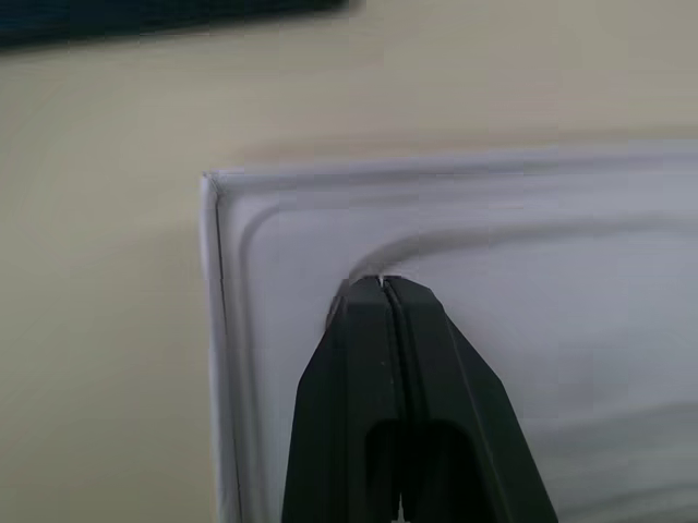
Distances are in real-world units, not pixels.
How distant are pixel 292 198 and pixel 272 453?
5.6 cm

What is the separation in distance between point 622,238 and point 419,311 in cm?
7.4

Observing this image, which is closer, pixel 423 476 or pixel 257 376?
pixel 423 476

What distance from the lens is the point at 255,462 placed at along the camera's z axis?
84 millimetres

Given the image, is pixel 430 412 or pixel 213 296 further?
pixel 213 296

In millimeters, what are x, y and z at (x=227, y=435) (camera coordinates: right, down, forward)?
(-23, 35, 85)

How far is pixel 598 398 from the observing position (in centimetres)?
9.8

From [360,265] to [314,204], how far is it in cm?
1.8

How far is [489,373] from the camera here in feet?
0.22

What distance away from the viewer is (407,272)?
0.10 metres

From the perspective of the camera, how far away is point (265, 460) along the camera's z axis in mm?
85

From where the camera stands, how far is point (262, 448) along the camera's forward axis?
0.09m

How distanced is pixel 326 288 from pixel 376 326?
0.03 metres

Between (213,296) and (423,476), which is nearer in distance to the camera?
(423,476)

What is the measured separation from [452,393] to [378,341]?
1.4cm

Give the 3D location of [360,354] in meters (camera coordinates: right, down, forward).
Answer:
(0.003, 0.014, 0.065)

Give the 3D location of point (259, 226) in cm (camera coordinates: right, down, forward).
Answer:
(-1.9, -0.8, 10.0)

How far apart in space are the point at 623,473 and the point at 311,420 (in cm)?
7.8

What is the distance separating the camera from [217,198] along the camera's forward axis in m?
0.10

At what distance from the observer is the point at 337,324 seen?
73 millimetres

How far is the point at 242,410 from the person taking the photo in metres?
0.09
